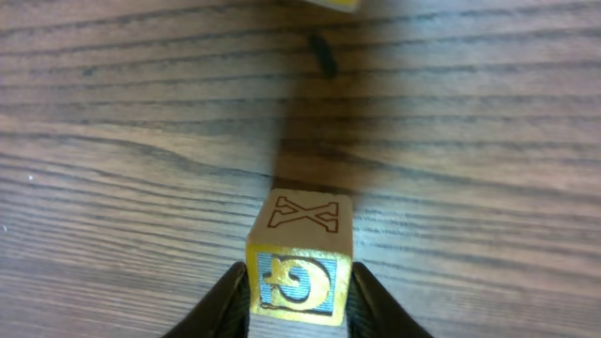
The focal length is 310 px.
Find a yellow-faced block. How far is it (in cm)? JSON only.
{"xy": [299, 240], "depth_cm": 8.5}
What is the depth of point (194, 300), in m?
0.143
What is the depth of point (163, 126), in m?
0.106
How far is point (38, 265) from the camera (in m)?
0.148
